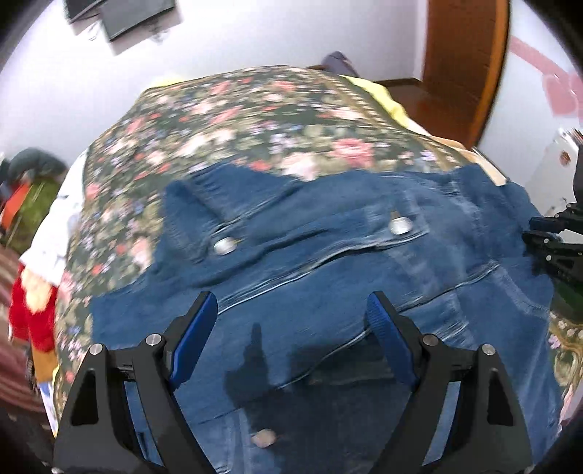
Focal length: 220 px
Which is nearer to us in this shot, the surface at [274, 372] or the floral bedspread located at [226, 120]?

Looks like the surface at [274, 372].

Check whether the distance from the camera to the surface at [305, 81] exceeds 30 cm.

yes

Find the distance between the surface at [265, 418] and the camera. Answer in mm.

Roughly 139 mm.

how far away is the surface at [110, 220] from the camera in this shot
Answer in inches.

The depth is 11.6 in.

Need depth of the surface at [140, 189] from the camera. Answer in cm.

I'd say 29.3 cm.

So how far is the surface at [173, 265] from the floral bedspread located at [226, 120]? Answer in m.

They're about 0.223 m apart.

